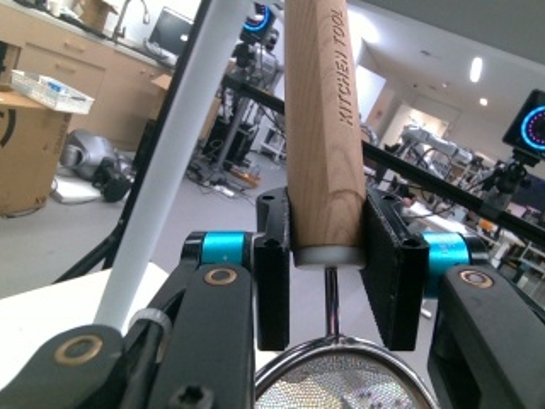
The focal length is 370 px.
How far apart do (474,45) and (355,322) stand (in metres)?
4.32

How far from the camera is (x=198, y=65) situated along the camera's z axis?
0.630 ft

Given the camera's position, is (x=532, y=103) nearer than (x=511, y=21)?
Yes

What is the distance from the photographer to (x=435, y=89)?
16.639 feet

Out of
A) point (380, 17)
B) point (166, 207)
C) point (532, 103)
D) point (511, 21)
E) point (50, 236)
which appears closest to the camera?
point (166, 207)

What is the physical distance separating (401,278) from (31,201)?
2.13m

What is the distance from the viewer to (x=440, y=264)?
79 mm

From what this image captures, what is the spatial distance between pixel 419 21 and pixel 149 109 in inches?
153.49

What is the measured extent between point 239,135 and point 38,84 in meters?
2.67

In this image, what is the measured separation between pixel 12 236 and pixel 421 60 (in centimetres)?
516.1

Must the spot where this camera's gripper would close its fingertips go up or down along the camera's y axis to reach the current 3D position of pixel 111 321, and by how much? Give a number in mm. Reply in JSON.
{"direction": "down", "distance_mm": 65}

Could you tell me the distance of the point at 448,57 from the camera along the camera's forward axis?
16.026ft

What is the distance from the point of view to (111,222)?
2.11 meters

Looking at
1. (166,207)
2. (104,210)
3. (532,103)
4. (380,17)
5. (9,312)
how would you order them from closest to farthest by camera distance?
(166,207) → (9,312) → (532,103) → (104,210) → (380,17)

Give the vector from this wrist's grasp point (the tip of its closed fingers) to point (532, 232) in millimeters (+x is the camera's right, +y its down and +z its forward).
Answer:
(591, 58, 715)

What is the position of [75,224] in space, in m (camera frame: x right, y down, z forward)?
(-1.003, 0.100, 1.933)

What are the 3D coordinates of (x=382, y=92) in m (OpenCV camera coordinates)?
(1.553, -1.572, 5.133)

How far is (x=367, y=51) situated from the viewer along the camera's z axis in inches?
213.25

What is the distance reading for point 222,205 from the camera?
123.74 inches

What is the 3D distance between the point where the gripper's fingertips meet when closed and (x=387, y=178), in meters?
3.56

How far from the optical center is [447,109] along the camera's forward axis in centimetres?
497.2

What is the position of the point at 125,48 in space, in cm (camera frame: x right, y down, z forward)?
(-114.7, -121.9, 293.2)

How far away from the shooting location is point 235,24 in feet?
0.63

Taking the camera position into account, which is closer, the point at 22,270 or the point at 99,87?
the point at 22,270

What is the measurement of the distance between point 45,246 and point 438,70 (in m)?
5.10

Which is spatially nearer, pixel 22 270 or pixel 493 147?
pixel 22 270

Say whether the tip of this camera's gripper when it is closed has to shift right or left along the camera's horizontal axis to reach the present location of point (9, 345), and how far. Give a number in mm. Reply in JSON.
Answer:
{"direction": "left", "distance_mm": 311}
